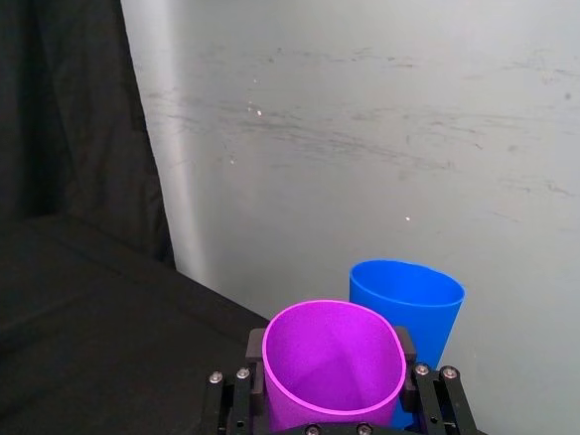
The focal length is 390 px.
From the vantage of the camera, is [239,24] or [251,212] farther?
[251,212]

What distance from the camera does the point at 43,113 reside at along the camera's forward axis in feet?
2.417

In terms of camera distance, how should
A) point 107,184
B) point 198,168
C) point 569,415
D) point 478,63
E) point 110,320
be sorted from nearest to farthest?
point 110,320 → point 478,63 → point 569,415 → point 107,184 → point 198,168

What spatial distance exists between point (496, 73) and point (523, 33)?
0.173 feet

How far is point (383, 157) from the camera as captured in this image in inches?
24.84

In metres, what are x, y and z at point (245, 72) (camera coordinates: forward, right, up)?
(0.753, -0.085, 0.281)

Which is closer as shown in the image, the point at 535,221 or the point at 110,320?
the point at 110,320

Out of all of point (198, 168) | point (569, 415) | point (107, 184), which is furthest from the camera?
point (198, 168)

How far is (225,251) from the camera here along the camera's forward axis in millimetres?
992

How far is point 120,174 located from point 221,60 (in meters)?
0.336

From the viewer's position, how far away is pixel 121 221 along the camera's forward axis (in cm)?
89.7

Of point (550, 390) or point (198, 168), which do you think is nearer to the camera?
point (550, 390)

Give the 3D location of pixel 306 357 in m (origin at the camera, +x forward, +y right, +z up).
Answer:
(0.169, 0.007, -0.060)

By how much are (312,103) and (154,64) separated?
0.446 metres

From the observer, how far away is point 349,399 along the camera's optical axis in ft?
0.560

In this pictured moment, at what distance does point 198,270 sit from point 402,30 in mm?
812

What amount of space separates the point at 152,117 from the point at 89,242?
0.436 meters

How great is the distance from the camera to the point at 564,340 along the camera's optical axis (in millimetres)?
551

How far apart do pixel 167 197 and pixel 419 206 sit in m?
0.663

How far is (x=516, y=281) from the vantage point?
56.5cm

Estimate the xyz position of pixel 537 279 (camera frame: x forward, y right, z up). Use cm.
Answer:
(54.6, 35.4, -8.9)

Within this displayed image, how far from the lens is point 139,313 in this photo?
0.484m

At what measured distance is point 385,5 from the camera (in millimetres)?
551
